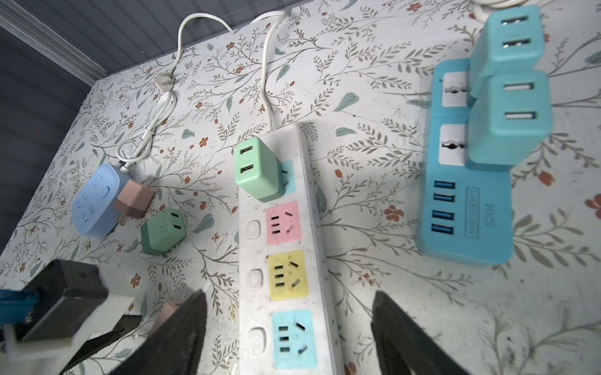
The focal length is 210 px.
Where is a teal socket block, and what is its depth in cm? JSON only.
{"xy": [510, 46], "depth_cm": 12.8}
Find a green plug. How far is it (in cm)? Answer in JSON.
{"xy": [163, 229], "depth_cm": 25.9}
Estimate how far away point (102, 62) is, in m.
0.61
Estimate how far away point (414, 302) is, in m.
0.16
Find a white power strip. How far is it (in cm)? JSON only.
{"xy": [289, 328], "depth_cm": 16.2}
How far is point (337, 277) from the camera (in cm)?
18.9
